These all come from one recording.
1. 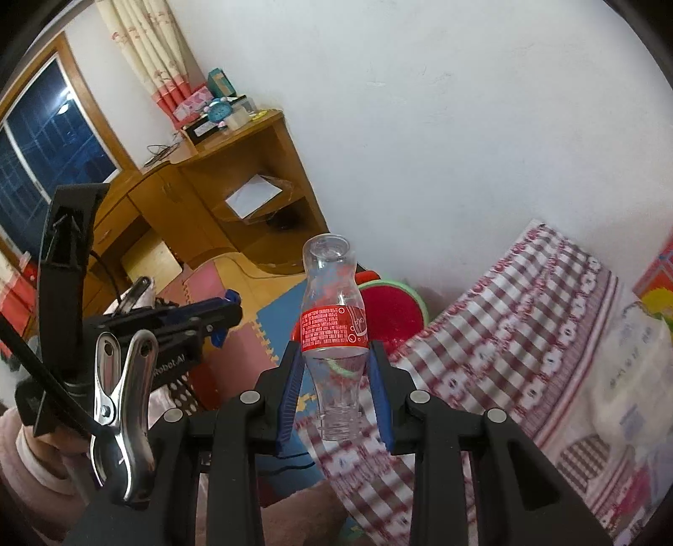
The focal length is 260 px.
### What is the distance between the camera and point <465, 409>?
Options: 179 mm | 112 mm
179 mm

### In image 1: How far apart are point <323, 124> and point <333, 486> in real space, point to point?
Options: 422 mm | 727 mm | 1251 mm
727 mm

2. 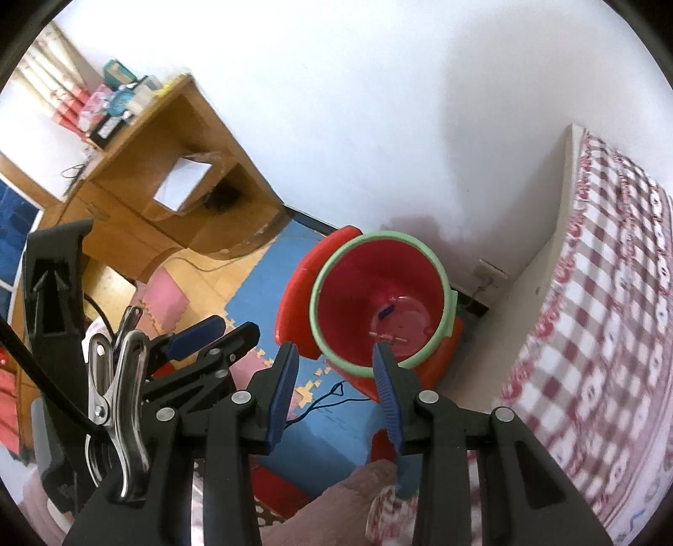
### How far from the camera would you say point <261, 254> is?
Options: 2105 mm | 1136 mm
1136 mm

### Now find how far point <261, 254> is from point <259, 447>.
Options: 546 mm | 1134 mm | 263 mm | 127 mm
1134 mm

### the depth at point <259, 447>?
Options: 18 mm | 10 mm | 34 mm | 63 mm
63 mm

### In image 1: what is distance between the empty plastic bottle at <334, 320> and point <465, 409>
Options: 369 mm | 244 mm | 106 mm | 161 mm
161 mm

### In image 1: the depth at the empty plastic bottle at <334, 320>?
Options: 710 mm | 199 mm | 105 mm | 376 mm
105 mm

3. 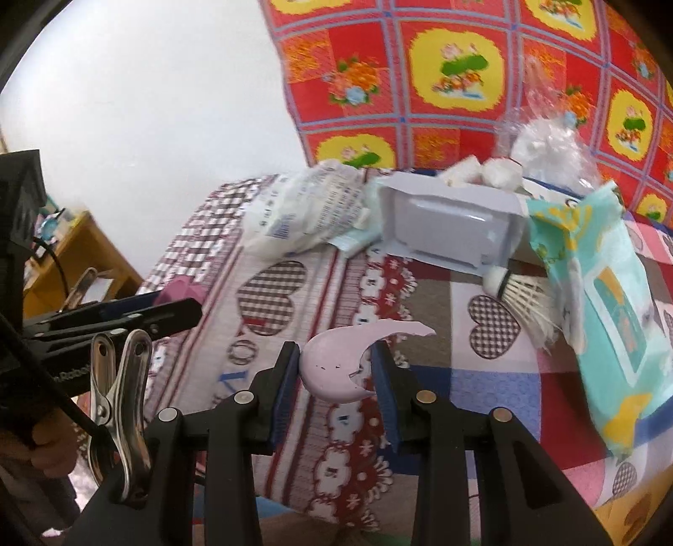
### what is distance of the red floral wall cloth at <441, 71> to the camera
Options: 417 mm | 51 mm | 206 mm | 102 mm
206 mm

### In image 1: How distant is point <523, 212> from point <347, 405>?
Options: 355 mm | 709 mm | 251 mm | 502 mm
355 mm

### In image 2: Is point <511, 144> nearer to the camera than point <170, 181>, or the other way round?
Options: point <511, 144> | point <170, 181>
point <511, 144>

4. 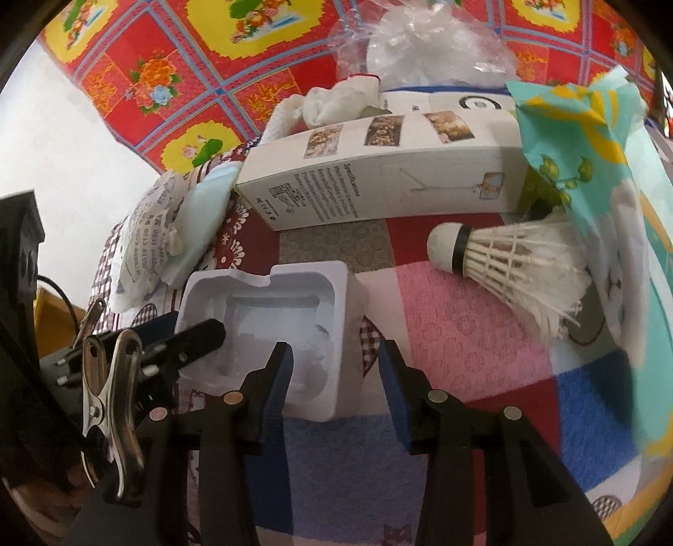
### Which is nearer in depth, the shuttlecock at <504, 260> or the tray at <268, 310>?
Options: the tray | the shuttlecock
the shuttlecock

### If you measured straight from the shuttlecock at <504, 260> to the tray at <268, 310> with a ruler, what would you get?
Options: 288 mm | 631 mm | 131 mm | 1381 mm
131 mm

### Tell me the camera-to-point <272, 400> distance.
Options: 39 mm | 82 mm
82 mm

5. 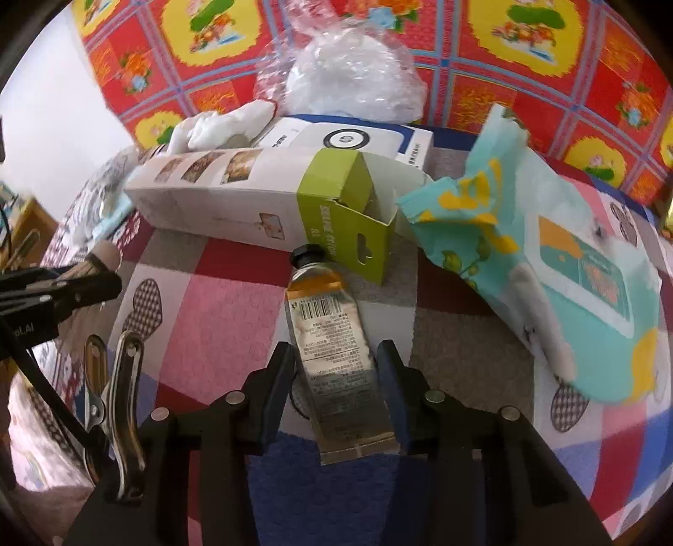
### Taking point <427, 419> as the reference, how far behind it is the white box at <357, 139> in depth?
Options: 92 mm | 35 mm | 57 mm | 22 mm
92 mm

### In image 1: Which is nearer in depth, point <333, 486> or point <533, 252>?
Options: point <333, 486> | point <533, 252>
point <333, 486>

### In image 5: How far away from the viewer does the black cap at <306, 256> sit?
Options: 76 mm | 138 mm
138 mm

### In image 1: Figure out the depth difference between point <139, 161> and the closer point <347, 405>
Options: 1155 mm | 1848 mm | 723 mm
1155 mm

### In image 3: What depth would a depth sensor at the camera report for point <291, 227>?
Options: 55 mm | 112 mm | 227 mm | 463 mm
227 mm

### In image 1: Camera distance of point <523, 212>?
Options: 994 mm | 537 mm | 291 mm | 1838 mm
291 mm

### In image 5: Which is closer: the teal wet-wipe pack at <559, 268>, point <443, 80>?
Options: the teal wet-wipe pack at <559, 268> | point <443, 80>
the teal wet-wipe pack at <559, 268>

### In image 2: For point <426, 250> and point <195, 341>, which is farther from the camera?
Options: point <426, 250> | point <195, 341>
point <426, 250>

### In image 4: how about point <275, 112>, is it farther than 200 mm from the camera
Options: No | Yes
No

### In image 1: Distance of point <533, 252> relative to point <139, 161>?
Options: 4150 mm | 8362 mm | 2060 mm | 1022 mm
2060 mm

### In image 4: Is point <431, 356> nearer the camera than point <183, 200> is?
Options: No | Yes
Yes

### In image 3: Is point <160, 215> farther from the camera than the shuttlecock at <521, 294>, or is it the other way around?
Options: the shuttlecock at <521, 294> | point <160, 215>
point <160, 215>

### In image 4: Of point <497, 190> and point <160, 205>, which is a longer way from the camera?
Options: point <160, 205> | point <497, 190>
point <160, 205>

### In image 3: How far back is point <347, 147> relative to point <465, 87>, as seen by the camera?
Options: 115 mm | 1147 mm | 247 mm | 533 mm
115 mm

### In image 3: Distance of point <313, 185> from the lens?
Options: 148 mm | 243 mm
243 mm

